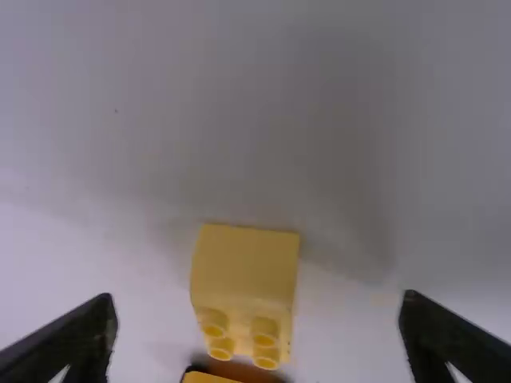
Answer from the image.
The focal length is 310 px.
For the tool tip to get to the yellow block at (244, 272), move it four millimetres to the left, thirteen millimetres up and two millimetres forward.
